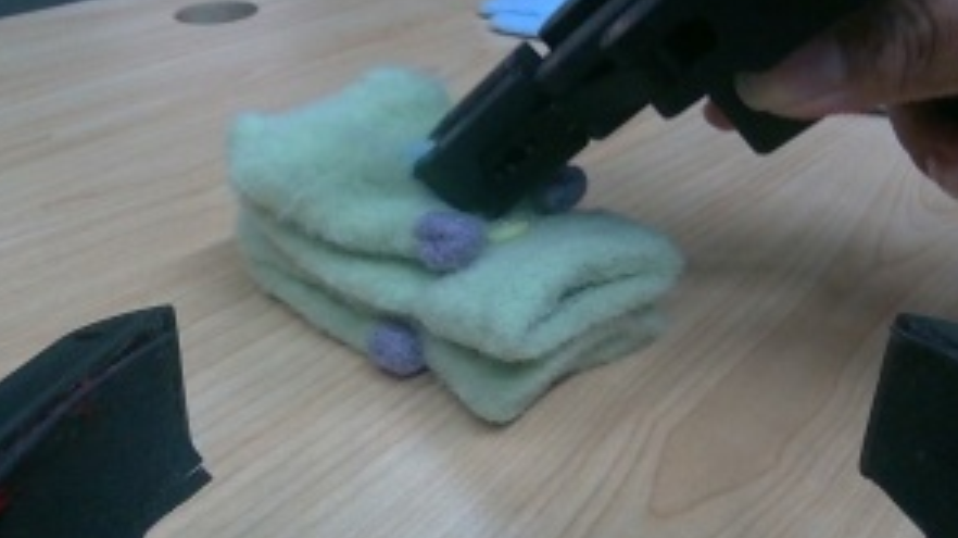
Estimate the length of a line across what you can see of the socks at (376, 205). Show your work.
Actual span ≈ 11.4 cm
Opposite edges: (244, 114), (604, 361)
Span in the image = √((604 − 244)² + (361 − 114)²) = 437 px
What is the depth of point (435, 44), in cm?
37.9
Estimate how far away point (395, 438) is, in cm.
16.7
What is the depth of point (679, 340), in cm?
19.3
